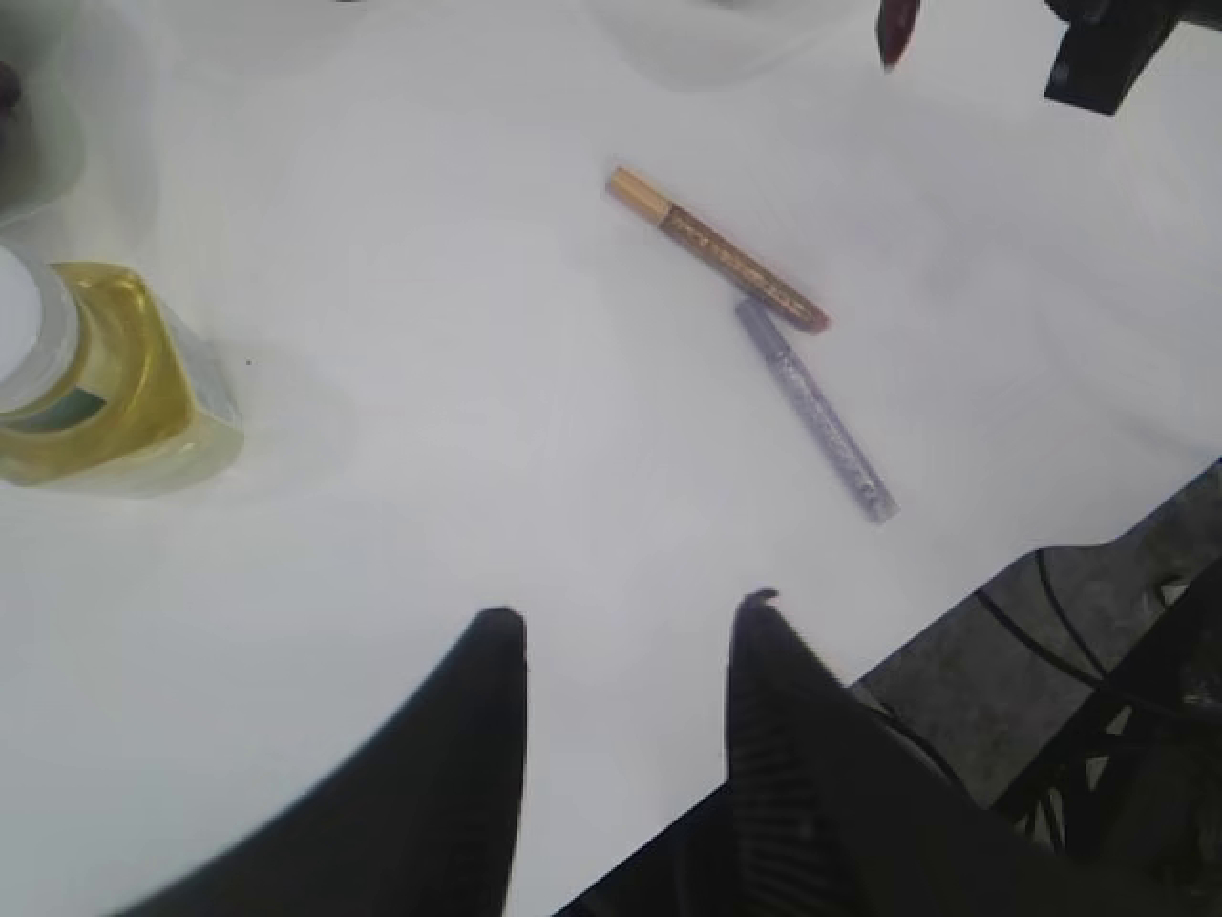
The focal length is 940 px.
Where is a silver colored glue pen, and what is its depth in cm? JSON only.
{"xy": [795, 381], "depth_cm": 45.9}
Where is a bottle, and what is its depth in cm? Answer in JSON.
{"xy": [117, 405], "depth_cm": 26.4}
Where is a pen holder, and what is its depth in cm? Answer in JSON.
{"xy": [41, 134], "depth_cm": 35.8}
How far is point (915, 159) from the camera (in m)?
0.498
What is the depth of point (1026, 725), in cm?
130.8
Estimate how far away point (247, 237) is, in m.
0.415
